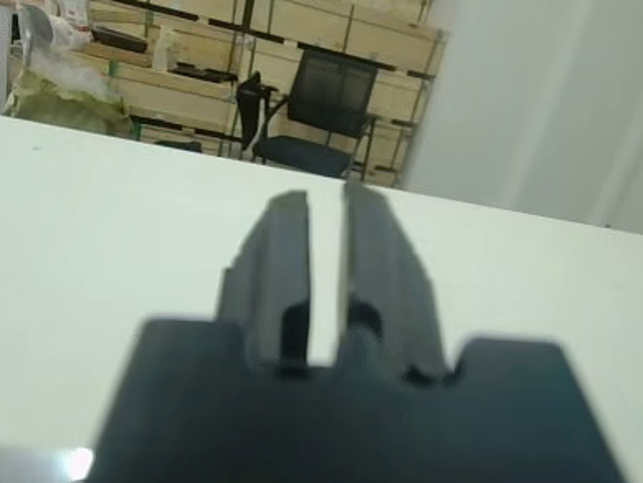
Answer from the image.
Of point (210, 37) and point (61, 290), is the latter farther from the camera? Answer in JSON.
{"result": false}
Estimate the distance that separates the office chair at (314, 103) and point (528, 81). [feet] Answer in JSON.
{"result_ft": 3.3}
